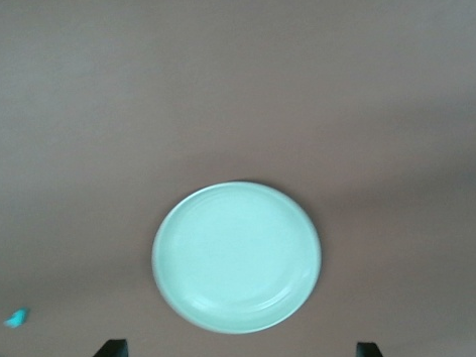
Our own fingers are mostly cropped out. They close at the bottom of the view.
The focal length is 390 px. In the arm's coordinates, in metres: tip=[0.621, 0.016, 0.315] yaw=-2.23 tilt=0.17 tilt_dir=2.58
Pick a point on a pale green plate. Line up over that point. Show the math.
Pale green plate: at (236, 248)
Where the gripper would land: (255, 189)
Gap right in the picture ≈ -0.026 m
Gap up in the picture ≈ -0.079 m
Picture right, in the arm's axes = (cos(yaw), sin(yaw)) = (cos(-2.23), sin(-2.23)) = (-0.612, -0.790)
Picture up, in the arm's axes = (-sin(yaw), cos(yaw)) = (0.790, -0.612)
Move = gap right * picture right + gap up * picture up = -0.026 * (-0.612, -0.790) + (-0.079) * (0.790, -0.612) = (-0.046, 0.069) m
Goal = tip + move = (0.621, 0.016) + (-0.046, 0.069) = (0.575, 0.085) m
Distance to move = sqrt((-0.046)^2 + 0.069^2) = 0.083 m
Already lined up (within 0.02 m)? 0.083 >= 0.02, so no
